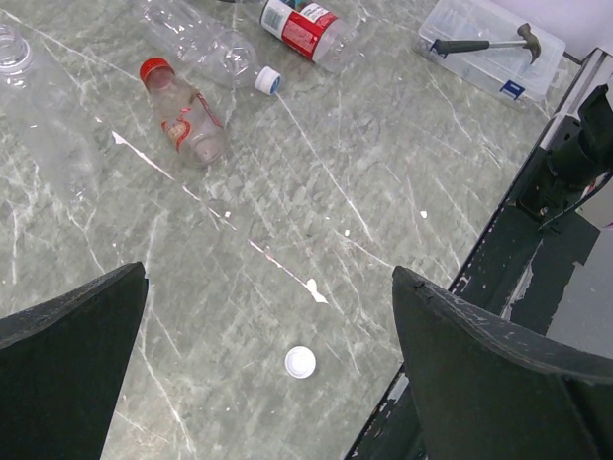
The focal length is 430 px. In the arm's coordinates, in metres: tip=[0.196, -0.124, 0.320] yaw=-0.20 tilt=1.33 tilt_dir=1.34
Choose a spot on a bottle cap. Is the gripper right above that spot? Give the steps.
Bottle cap: at (299, 356)
Going straight down, the gripper lands at: (234, 373)
Error right in the image: about 0.063 m
Error up in the image: about 0.016 m
Image right, in the arm's axes = (cos(yaw), sin(yaw)) = (cos(-0.20), sin(-0.20)) = (0.980, -0.199)
Image up, in the arm's axes = (-sin(yaw), cos(yaw)) = (0.199, 0.980)
Move = error right * image right + error up * image up = 0.063 * (0.980, -0.199) + 0.016 * (0.199, 0.980) = (0.065, 0.003) m
Goal = tip + move = (0.196, -0.124) + (0.065, 0.003) = (0.261, -0.121) m
Length of the move = sqrt(0.065^2 + 0.003^2) = 0.065 m
Lined up (within 0.02 m)? 0.065 >= 0.02, so no
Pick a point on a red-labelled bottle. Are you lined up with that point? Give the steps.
Red-labelled bottle: at (191, 125)
Going straight down, the gripper lands at: (234, 373)
Error right in the image: about -0.067 m
Error up in the image: about 0.255 m
Image right, in the arm's axes = (cos(yaw), sin(yaw)) = (cos(-0.20), sin(-0.20)) = (0.980, -0.199)
Image up, in the arm's axes = (-sin(yaw), cos(yaw)) = (0.199, 0.980)
Move = error right * image right + error up * image up = -0.067 * (0.980, -0.199) + 0.255 * (0.199, 0.980) = (-0.015, 0.263) m
Goal = tip + move = (0.196, -0.124) + (-0.015, 0.263) = (0.181, 0.139) m
Length of the move = sqrt((-0.015)^2 + 0.263^2) = 0.263 m
Lined up (within 0.02 m)? 0.263 >= 0.02, so no
